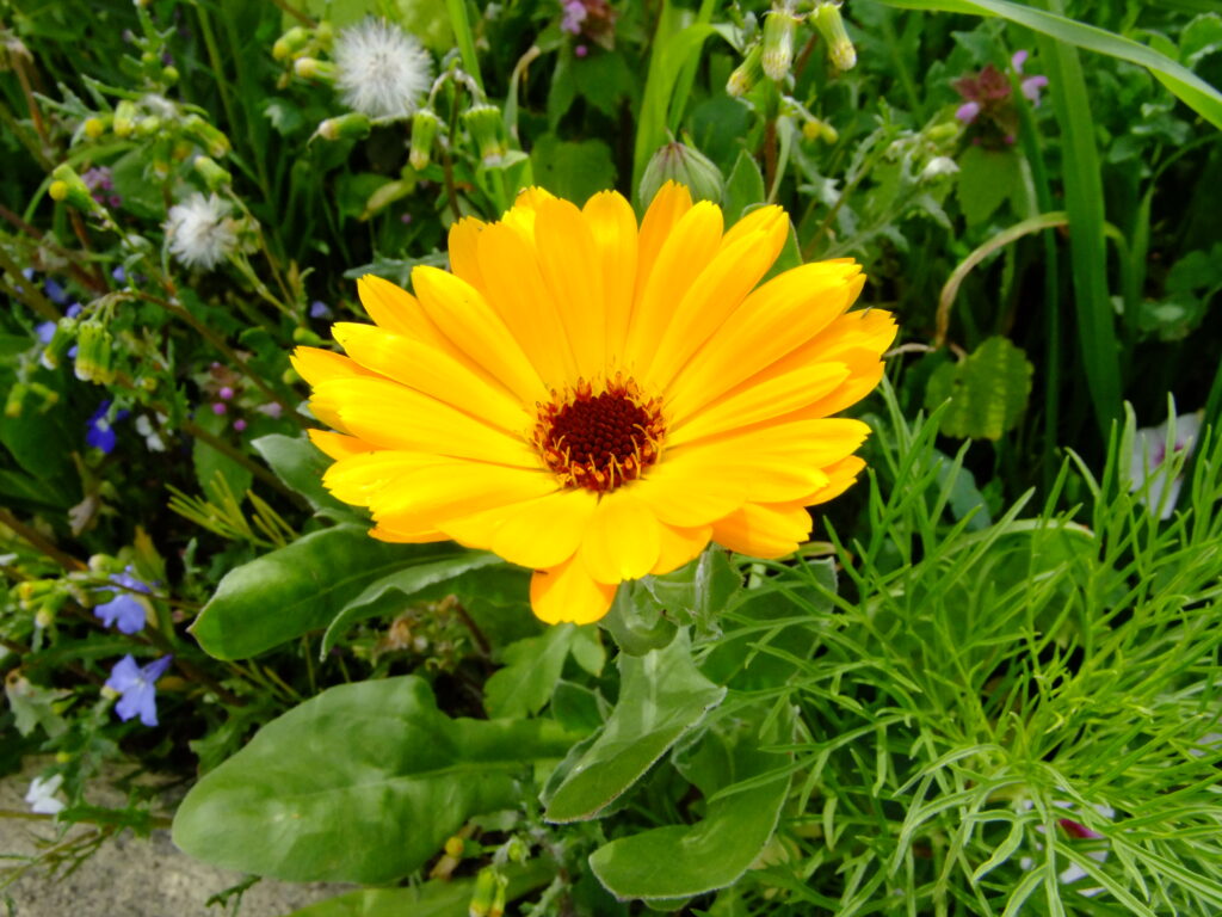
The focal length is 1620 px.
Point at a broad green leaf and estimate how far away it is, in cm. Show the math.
Location: (357, 785)
Edge pixels: (173, 832), (566, 733)
Apparent size = √((566 - 173)² + (832 - 733)²) = 405 px
True size ≈ 5.0 cm
Distance = focal length × true size / apparent size = 1620 × 5.0 / 405 = 20.0 cm
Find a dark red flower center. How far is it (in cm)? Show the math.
Location: (599, 435)
Edge pixels: (536, 443), (662, 425)
Apparent size = √((662 - 536)² + (443 - 425)²) = 127 px
True size ≈ 1.5 cm
Distance = focal length × true size / apparent size = 1620 × 1.5 / 127 = 19.1 cm
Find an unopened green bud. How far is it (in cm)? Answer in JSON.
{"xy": [682, 172], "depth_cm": 18.2}
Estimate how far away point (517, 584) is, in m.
0.21
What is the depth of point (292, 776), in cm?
19.6
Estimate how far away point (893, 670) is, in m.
0.18
